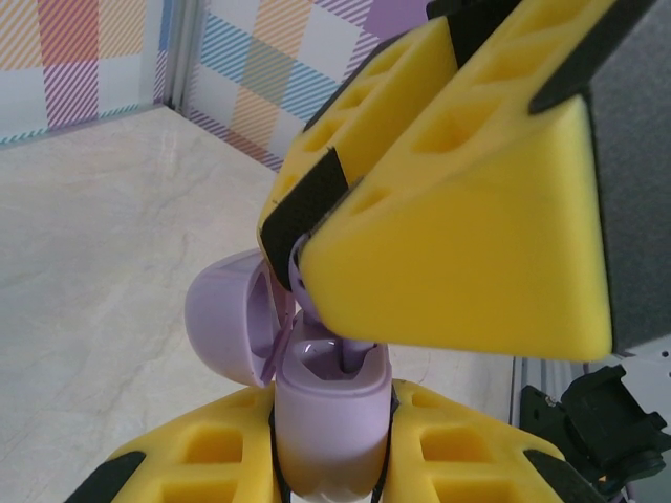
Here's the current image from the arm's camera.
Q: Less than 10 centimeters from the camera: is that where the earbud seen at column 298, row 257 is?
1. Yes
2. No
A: 1. Yes
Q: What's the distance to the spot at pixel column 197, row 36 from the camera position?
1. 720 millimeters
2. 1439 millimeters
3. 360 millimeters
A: 1. 720 millimeters
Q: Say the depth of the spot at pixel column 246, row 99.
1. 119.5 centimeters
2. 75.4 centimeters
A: 2. 75.4 centimeters
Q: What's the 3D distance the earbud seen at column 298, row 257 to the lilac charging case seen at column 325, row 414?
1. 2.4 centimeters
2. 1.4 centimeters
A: 1. 2.4 centimeters
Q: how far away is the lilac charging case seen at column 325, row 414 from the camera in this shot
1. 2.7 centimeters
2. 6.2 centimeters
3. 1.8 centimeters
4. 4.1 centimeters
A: 2. 6.2 centimeters
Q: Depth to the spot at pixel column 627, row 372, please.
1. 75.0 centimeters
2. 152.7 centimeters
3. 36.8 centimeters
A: 3. 36.8 centimeters
